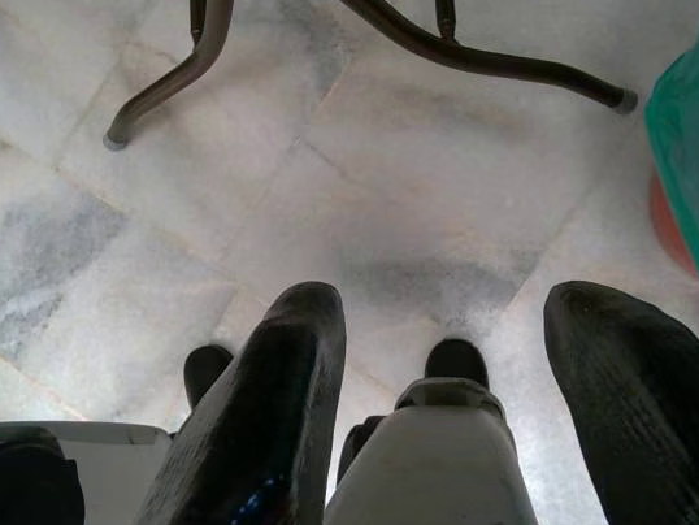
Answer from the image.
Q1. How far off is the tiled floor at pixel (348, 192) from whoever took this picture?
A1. 24.9 inches

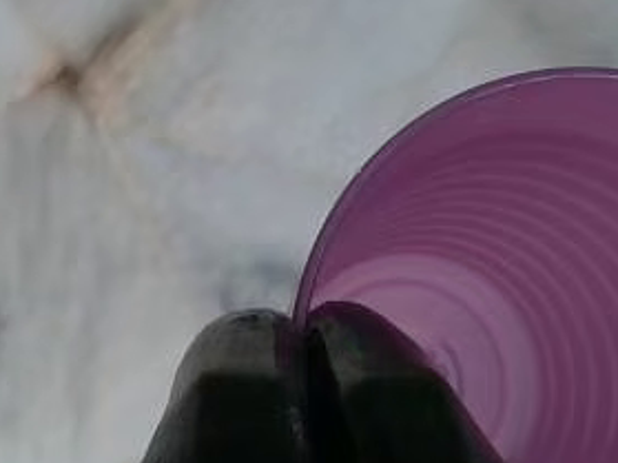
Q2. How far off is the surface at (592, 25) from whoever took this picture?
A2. 27.3 inches

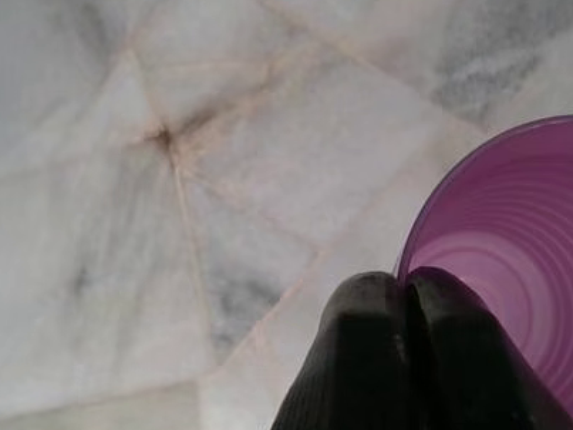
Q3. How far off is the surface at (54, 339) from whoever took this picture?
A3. 30.9 inches

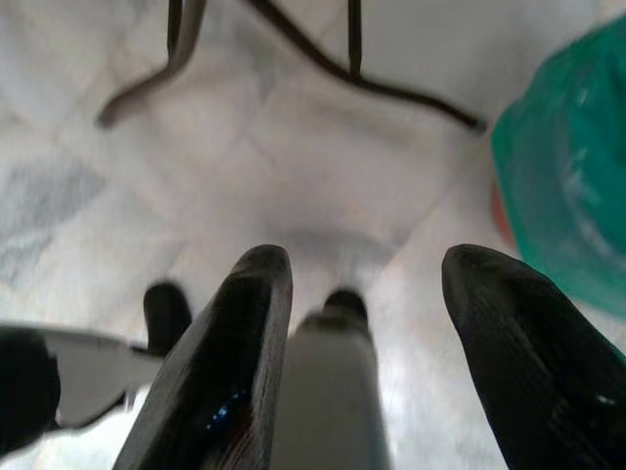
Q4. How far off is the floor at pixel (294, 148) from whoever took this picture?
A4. 25.4 inches

